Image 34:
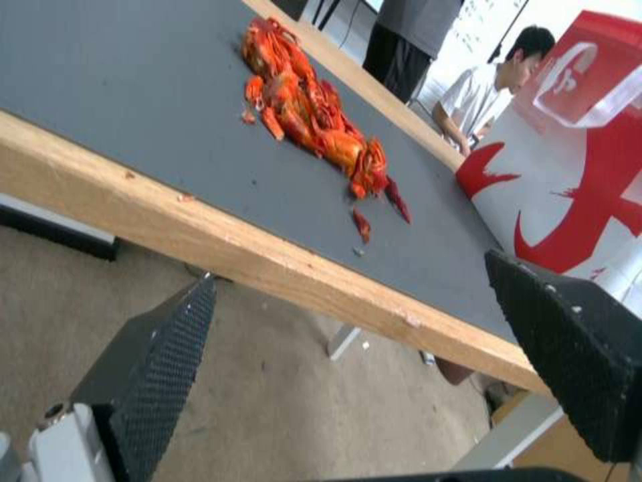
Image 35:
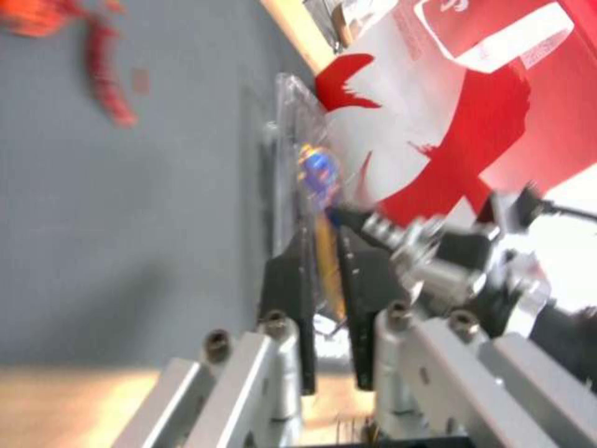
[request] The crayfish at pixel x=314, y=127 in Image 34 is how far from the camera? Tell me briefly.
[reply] 28.5cm or so.
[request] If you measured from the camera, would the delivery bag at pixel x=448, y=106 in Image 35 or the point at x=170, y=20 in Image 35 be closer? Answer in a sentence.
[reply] The nearer one is the point at x=170, y=20 in Image 35.
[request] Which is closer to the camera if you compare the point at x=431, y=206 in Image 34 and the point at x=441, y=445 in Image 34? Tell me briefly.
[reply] Closer: the point at x=431, y=206 in Image 34
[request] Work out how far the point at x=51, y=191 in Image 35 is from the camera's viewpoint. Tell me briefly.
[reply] 11.0cm, roughly.
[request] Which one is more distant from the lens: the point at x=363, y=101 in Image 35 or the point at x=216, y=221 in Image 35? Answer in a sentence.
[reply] The point at x=363, y=101 in Image 35 is the farther one.
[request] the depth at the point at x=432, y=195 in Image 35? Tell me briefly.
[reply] Somewhere near 32.5cm.
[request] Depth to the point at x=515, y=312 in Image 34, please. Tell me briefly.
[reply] About 10.6cm from the camera.
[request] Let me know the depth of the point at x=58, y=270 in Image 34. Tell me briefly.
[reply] 87.5cm, roughly.
